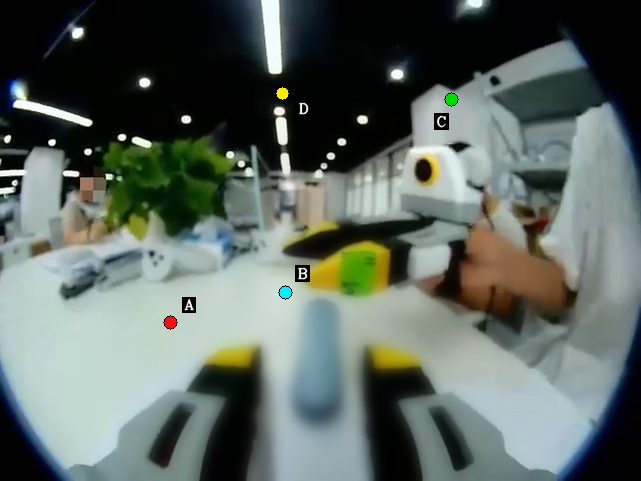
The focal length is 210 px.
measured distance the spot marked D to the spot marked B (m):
3.616
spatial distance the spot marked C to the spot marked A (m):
2.843
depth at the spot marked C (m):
1.630
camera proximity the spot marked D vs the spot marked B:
spot marked B
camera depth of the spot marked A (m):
0.172
